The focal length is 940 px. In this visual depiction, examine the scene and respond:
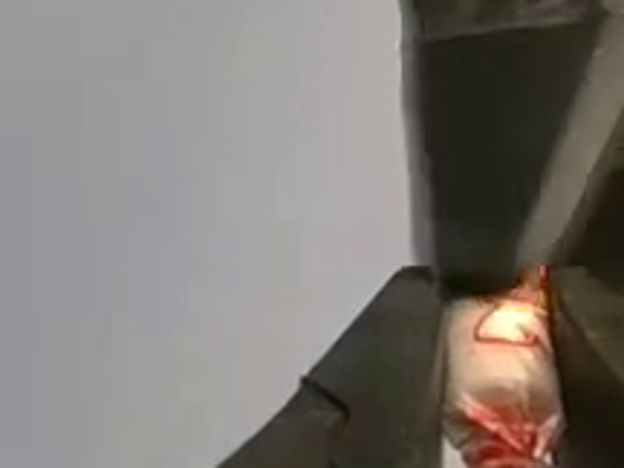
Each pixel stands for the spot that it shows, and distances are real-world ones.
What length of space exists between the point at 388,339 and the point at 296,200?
316mm

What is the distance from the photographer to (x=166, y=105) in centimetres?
36.1

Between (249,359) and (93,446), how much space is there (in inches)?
2.86

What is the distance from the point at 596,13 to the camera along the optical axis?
11.9cm

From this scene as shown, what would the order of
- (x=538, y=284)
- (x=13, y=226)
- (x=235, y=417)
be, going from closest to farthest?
1. (x=538, y=284)
2. (x=13, y=226)
3. (x=235, y=417)

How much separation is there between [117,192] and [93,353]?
57 millimetres

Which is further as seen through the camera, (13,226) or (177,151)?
(177,151)

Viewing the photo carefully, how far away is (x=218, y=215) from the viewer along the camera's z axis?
366 millimetres

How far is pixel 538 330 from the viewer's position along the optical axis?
101mm

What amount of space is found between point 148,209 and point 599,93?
247mm

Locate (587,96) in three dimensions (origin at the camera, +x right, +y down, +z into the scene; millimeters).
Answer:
(34, -17, 113)

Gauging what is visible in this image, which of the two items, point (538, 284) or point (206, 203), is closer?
point (538, 284)

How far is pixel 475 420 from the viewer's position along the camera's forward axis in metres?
0.098

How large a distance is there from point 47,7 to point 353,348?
0.921ft

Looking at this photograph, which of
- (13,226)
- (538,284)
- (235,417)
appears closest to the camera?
(538,284)

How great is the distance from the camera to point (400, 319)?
9.0cm

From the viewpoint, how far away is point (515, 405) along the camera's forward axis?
0.319 feet

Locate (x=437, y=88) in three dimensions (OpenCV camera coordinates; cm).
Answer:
(1.7, -1.9, 12.3)

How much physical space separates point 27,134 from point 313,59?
0.524 feet

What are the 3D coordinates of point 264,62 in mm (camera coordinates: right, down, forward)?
(-20, -75, 408)

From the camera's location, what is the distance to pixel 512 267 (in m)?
0.104

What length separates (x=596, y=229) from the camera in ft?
0.440

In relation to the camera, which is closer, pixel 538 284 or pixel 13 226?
pixel 538 284
